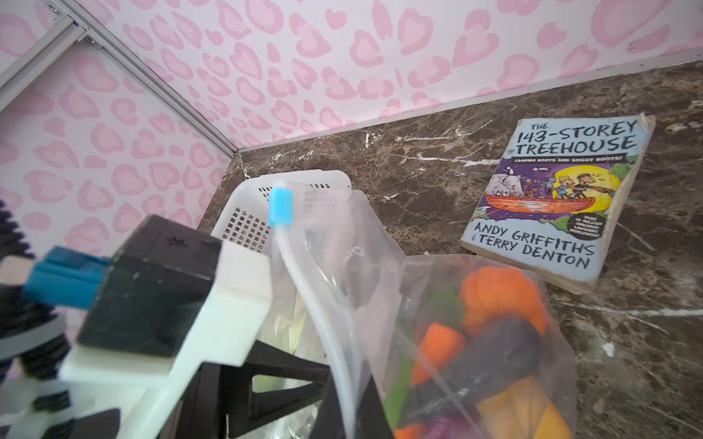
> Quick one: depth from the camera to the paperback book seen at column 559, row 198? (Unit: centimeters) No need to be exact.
roughly 28 cm
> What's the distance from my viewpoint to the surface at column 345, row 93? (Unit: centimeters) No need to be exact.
roughly 53 cm
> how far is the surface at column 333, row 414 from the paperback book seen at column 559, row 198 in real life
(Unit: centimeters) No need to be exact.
roughly 34 cm
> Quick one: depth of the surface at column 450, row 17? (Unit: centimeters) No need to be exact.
roughly 37 cm
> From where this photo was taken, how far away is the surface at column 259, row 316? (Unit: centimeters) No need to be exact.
roughly 8 cm
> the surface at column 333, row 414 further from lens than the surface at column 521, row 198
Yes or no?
no
